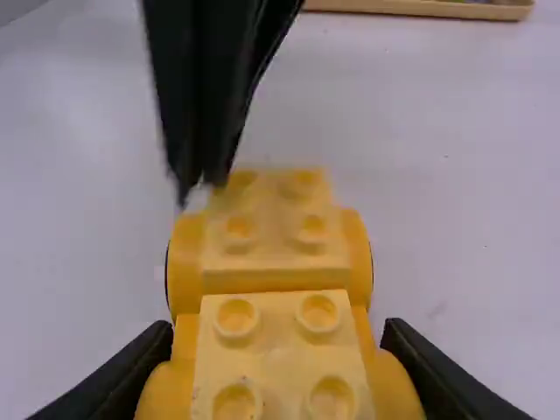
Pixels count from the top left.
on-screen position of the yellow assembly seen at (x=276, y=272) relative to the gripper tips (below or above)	above
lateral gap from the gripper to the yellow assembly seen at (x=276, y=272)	left by 0.2 cm
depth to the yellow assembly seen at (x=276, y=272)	7.7 cm
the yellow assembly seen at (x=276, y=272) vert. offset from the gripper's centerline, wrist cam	up by 2.7 cm
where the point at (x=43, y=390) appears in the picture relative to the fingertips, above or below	below
